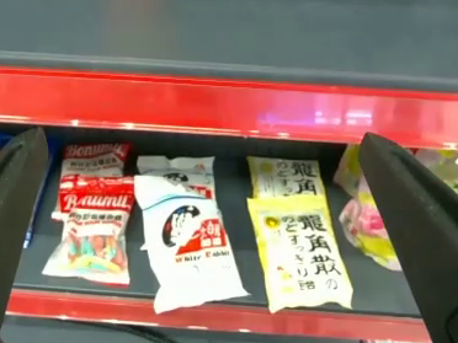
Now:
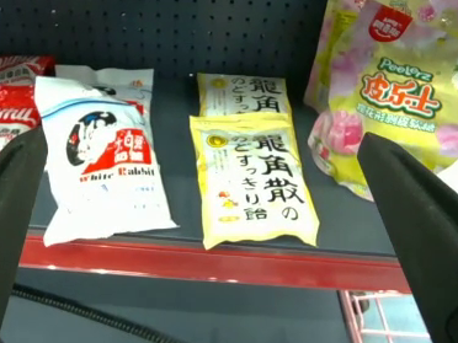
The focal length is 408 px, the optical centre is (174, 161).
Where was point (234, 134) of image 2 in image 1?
[283, 214]
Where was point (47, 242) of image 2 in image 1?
[158, 309]
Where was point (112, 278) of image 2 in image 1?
hidden
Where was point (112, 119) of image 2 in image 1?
[197, 212]
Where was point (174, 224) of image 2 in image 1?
[246, 292]
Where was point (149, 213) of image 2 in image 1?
[229, 285]
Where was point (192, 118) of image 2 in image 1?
[249, 200]
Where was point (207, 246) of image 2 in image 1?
[272, 311]
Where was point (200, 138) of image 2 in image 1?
[257, 218]
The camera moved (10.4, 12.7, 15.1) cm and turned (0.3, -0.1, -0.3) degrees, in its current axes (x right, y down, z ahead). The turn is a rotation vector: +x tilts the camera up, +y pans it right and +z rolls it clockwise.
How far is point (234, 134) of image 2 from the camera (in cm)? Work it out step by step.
Match in image 1: (283, 214)
Lens distortion: small
With the camera's turn undone = (283, 214) rotated by (-0.3, 0.1, 0.3) degrees = (284, 217)
Disparity in y = 217 - 134 = 83 px
Pixels from centre = 217 - 161 = 56 px
Depth = (focal length * move down - pixels from centre * move ahead) / disparity = (408 * 12.7 - 56 * 15.1) / 83 = (5181.6 - 845.6) / 83 = 4336 / 83 = 52.2 cm
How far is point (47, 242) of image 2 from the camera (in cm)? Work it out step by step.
Match in image 1: (158, 309)
Lens distortion: small
With the camera's turn undone = (158, 309) rotated by (-0.3, 0.1, 0.3) degrees = (158, 311)
Disparity in x = 158 - 47 = 111 px
Pixels from centre = 158 - 174 = -16 px
Depth = (focal length * move right - pixels from centre * move ahead) / disparity = (408 * 10.4 - (-16) * 15.1) / 111 = (4243.2 - (-241.6)) / 111 = 4484.8 / 111 = 40.4 cm
